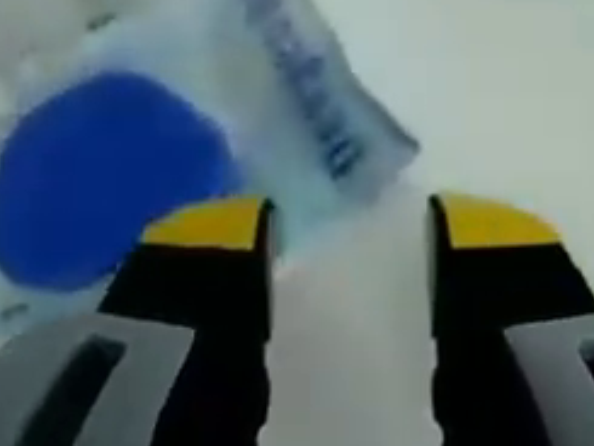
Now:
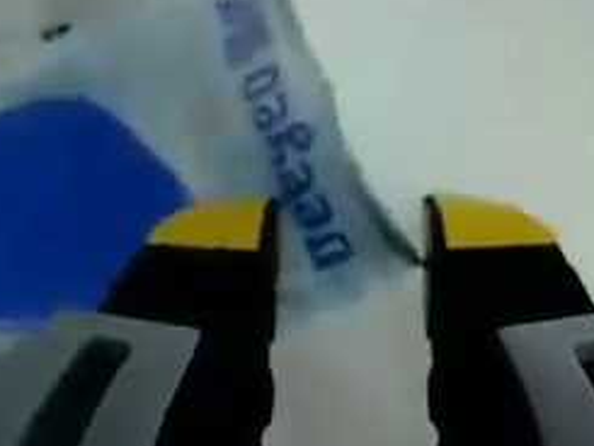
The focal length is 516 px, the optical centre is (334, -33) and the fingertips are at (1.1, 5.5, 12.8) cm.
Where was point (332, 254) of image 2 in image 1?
[346, 160]
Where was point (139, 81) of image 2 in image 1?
[175, 54]
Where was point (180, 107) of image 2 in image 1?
[212, 69]
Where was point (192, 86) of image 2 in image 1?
[221, 49]
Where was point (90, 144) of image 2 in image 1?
[138, 109]
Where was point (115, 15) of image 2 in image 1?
[148, 4]
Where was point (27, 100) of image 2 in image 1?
[79, 83]
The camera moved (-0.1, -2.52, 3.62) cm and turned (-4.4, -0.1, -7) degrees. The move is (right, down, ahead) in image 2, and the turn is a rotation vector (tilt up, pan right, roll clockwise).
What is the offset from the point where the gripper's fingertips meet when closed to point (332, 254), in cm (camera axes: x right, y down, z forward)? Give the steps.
In image 1: (346, 160)
Lens distortion: too large to triangulate
Depth ≈ 11.1 cm
Right of the camera ≈ 0.0 cm
Down from the camera ≈ 7.0 cm
Offset = (right, down, depth) - fingertips = (0.0, 7.0, 11.1) - (1.1, 5.5, 12.8) = (-1.1, 1.5, -1.7) cm
If I closed now, would that point be between the fingertips? maybe
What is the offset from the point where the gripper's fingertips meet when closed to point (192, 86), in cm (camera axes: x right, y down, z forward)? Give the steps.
In image 1: (221, 49)
Lens distortion: small
Without the rotation = (221, 49) rotated by (4.4, 0.1, 7) degrees = (216, -5)
Disparity in y = -5 - 86 = -91 px
Pixels from centre = -5 - (-33) = 28 px
Depth = (focal length * move down - pixels from centre * move ahead) / disparity = (516 * (-2.52) - 28 * 3.62) / (-91) = (-1300.32 - 101.36) / (-91) = -1401.68 / (-91) = 15.4 cm
Right of the camera ≈ -4.4 cm
Down from the camera ≈ 3.7 cm
Offset = (right, down, depth) - fingertips = (-4.4, 3.7, 15.4) - (1.1, 5.5, 12.8) = (-5.5, -1.8, 2.6) cm
If I closed now, would that point be between the fingertips? no
